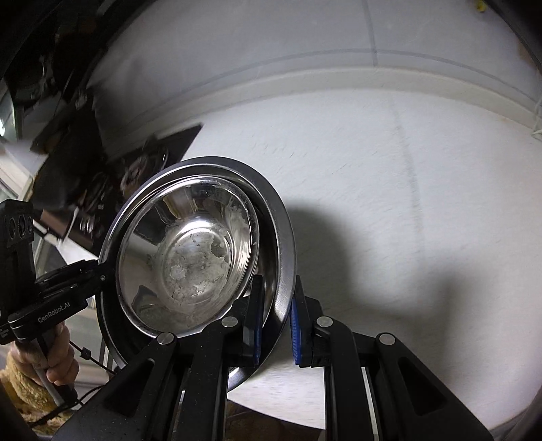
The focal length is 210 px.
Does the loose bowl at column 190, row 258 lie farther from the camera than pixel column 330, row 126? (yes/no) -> No
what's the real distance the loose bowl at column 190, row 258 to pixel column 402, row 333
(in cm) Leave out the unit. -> 20.0
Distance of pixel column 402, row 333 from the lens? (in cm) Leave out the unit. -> 14.2
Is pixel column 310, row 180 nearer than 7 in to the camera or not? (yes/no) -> No
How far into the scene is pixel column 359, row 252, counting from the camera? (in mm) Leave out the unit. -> 195
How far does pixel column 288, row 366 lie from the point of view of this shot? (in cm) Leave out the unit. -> 16.3
